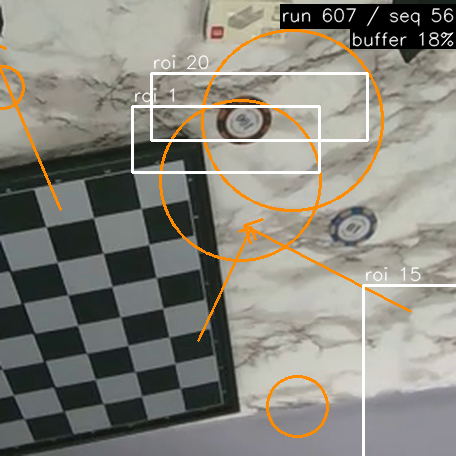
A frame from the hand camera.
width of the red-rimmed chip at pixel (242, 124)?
39 mm
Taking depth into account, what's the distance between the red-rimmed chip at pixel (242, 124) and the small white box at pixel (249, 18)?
91 mm
